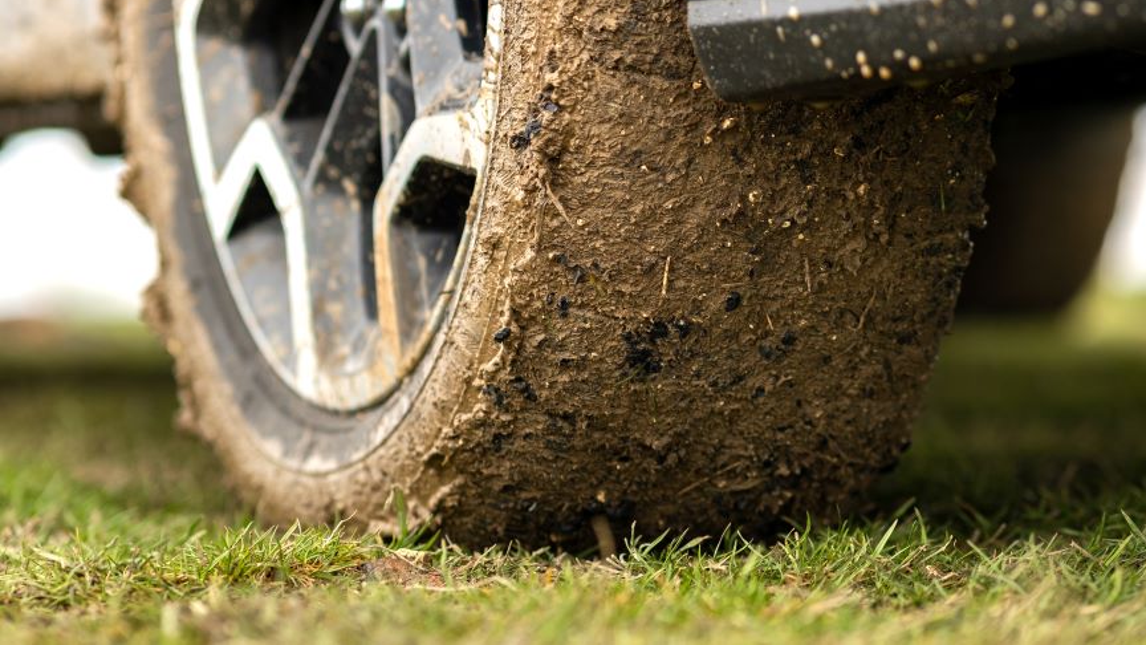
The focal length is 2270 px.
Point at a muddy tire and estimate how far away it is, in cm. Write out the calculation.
Pixel: (1047, 207)
Endpoints: (1002, 313), (1089, 106)
Apparent size = √((1089 - 1002)² + (313 - 106)²) = 225 px
True size ≈ 21.9 cm
Depth = focal length × true size / apparent size = 2270 × 21.9 / 225 = 220.9 cm
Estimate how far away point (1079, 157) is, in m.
2.165
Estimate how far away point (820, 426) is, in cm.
107.9
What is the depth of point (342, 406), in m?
1.168
